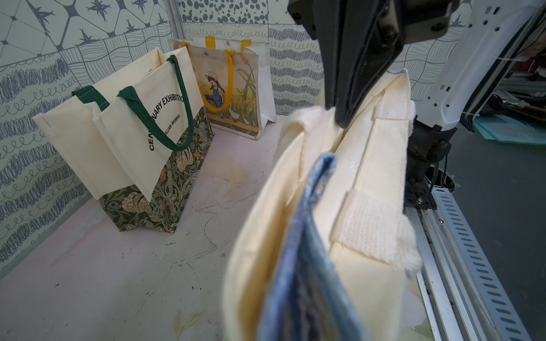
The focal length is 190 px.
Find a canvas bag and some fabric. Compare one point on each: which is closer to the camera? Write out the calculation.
Canvas bag: pixel (67, 124), depth: about 25.5 cm
Fabric: pixel (308, 310), depth: about 7.0 cm
Compare the depths: 7.0 < 25.5
Answer: fabric
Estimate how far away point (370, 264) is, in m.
0.09
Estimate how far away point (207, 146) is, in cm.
57.9
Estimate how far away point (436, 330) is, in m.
0.28
